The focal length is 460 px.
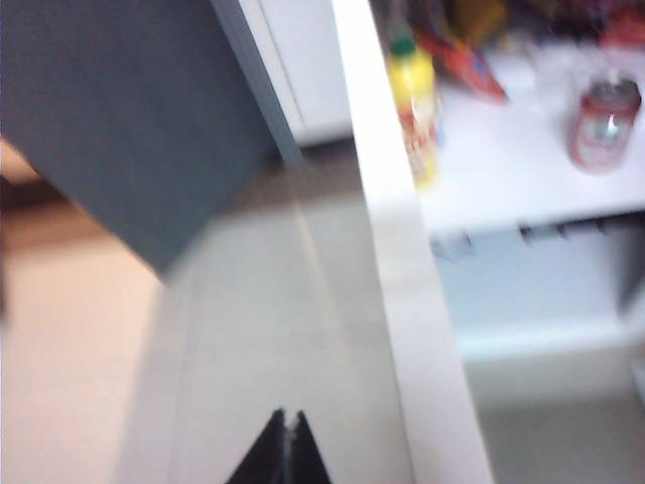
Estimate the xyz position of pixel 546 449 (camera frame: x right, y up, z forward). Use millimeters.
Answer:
(406, -388, 867)

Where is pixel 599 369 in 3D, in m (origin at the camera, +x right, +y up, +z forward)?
(0.534, -0.251, 0.917)

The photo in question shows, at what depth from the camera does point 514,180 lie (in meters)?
0.64

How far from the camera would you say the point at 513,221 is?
2.026 ft

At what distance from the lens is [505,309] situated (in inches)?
37.36

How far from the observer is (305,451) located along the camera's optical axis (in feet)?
0.27

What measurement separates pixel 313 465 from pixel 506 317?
0.97 m

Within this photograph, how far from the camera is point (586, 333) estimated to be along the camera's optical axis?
3.114 feet

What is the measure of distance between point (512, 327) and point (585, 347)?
0.472 feet

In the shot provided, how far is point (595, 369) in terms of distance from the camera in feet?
3.01

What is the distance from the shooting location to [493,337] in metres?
1.00

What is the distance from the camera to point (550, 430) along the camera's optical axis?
88.2 cm

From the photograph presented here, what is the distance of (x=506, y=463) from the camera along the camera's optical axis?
87.3cm

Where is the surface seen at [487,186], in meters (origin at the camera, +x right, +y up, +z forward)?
(0.220, 0.081, 0.647)
